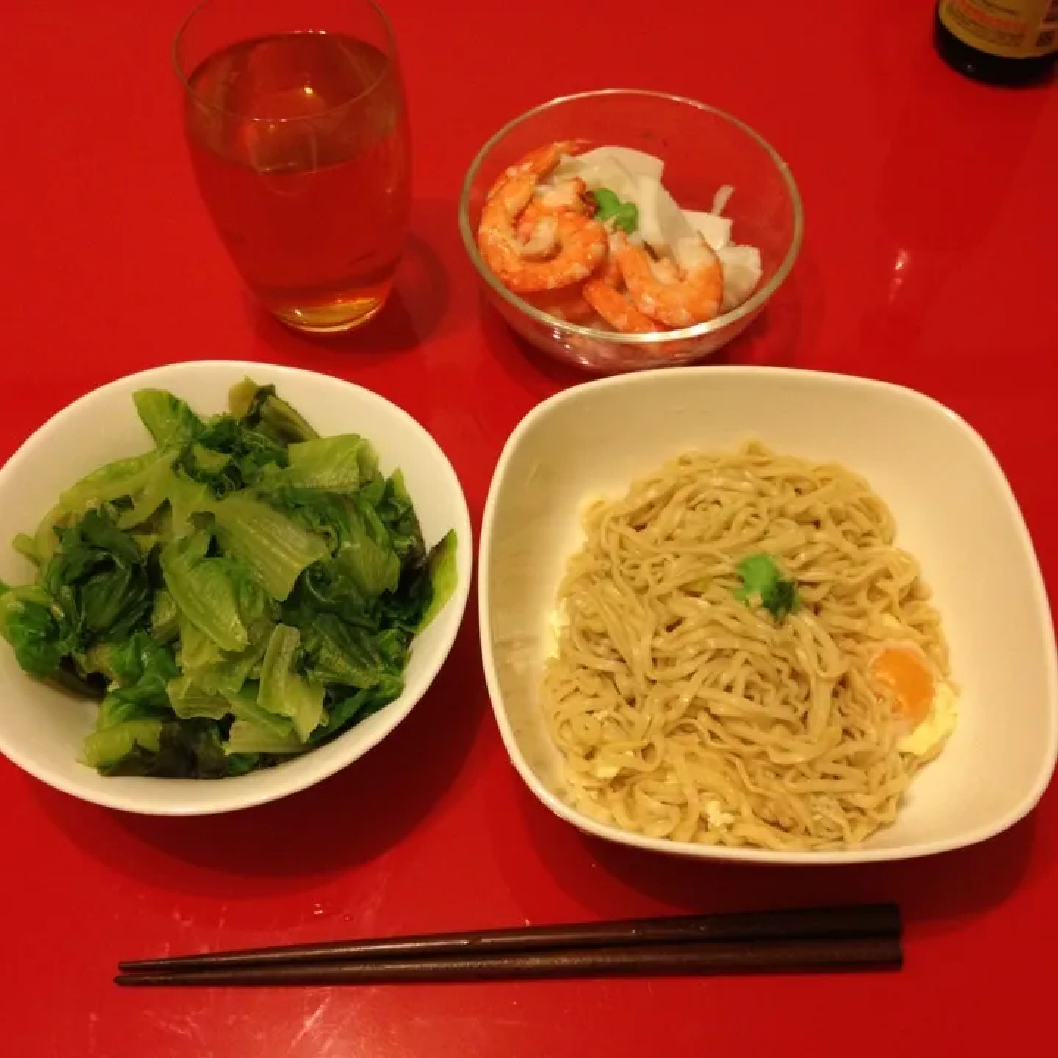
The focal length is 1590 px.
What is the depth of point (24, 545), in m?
0.467
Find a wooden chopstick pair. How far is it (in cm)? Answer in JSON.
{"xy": [567, 951], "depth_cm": 44.7}
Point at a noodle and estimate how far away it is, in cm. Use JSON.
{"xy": [732, 666], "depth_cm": 48.0}
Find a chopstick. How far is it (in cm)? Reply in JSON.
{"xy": [550, 966], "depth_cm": 44.5}
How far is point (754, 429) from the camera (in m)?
0.525
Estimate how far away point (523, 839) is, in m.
0.473
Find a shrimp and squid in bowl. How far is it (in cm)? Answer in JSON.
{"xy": [628, 228], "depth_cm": 54.3}
